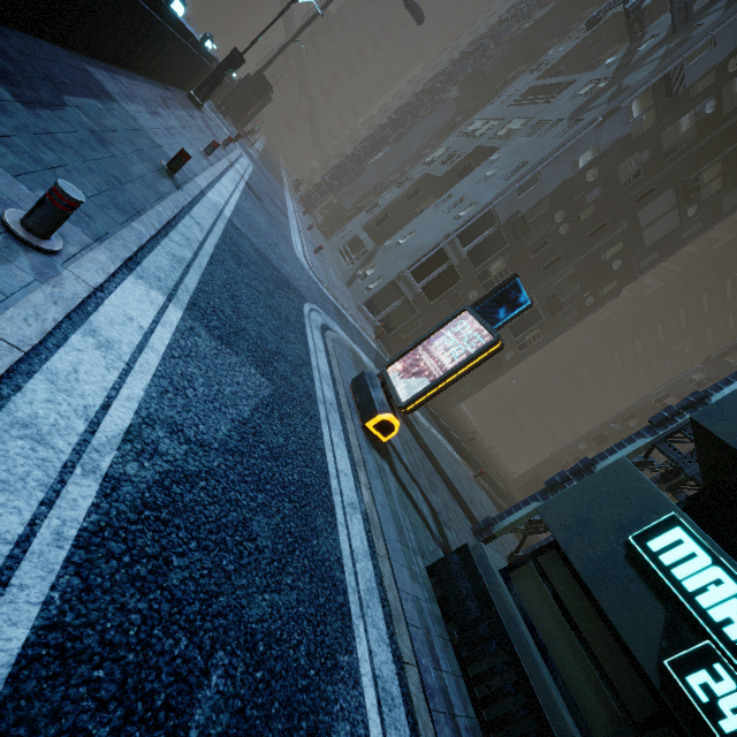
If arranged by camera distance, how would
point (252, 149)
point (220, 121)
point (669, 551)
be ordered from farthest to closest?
point (252, 149) > point (220, 121) > point (669, 551)

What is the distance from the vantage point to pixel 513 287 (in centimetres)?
1139

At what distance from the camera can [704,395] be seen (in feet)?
28.9

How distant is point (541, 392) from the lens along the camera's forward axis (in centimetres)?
4941

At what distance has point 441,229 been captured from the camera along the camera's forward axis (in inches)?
767

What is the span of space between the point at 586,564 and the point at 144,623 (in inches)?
200

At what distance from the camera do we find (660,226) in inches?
845

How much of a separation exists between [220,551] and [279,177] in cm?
3393

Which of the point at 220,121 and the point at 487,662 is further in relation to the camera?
the point at 220,121

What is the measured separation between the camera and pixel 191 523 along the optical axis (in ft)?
9.63

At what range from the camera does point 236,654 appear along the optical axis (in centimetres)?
258

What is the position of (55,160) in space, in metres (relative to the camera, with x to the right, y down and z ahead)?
(-3.86, -2.57, 4.55)

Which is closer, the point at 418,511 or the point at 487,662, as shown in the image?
the point at 487,662

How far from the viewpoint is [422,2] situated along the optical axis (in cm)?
6556

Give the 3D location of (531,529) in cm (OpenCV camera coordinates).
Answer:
(469, 463, 1061)

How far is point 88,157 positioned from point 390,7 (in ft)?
280

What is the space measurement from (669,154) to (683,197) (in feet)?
8.48

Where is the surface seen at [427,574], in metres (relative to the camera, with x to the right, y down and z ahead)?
(0.96, 3.33, 5.97)

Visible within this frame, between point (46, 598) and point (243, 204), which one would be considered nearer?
point (46, 598)

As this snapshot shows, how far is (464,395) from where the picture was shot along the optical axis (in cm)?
2744

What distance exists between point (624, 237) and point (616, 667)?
23.3m

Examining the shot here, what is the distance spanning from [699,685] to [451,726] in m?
2.51

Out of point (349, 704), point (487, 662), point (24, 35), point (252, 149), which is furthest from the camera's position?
point (252, 149)
